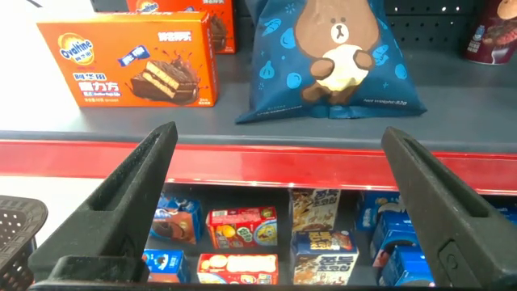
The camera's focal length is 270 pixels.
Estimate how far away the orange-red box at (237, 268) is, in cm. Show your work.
Real size: about 15.6 cm
Opposite edges: (197, 268), (278, 269)
Size in the image = sqrt((278 - 197)^2 + (269 - 268)^2) = 81 px
Depth = focal length * real size / size in the image = 270 * 15.6 / 81 = 52.0 cm
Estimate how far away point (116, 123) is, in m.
0.307
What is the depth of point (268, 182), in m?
0.275
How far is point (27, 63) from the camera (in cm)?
44.9
